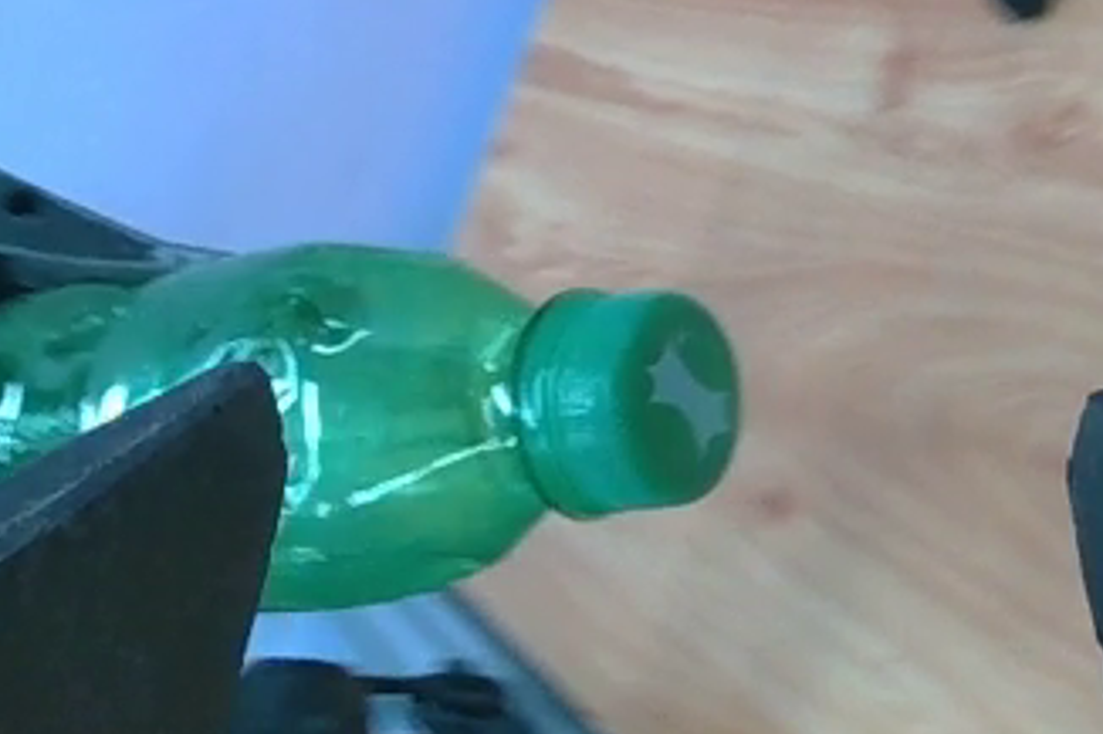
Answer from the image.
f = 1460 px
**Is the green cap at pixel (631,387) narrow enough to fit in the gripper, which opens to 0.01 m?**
No

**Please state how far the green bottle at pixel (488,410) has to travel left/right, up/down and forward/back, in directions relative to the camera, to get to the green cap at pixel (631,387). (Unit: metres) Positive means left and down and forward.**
(-0.020, -0.004, -0.011)

